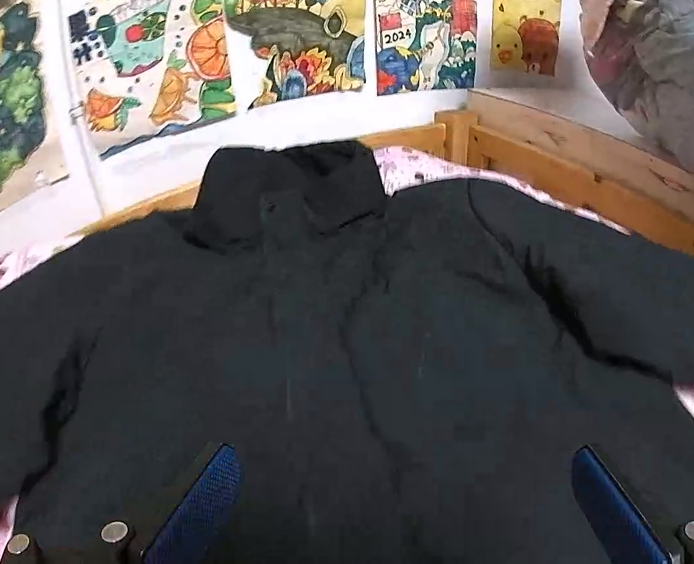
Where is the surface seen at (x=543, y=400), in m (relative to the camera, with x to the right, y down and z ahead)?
(0.142, 0.084, 0.256)

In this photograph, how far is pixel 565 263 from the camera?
32.4cm

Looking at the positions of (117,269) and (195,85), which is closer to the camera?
(117,269)

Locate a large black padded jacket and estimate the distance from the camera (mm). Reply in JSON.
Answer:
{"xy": [385, 373], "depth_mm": 307}

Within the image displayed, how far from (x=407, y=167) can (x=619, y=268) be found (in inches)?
13.72

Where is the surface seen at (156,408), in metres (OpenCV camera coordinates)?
(-0.147, 0.089, 0.267)

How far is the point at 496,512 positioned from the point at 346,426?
12.0cm

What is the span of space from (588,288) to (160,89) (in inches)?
26.82

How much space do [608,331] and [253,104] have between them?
0.66 meters

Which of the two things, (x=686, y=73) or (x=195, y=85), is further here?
(x=195, y=85)

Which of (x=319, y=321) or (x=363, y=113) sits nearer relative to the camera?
(x=319, y=321)

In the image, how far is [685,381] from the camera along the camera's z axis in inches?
8.95

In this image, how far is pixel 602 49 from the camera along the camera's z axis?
0.43 meters

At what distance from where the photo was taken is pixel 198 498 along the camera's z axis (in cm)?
8.4

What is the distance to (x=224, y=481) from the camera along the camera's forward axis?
0.323 ft

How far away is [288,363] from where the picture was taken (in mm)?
320

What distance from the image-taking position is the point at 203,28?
0.55m

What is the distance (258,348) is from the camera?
333 millimetres
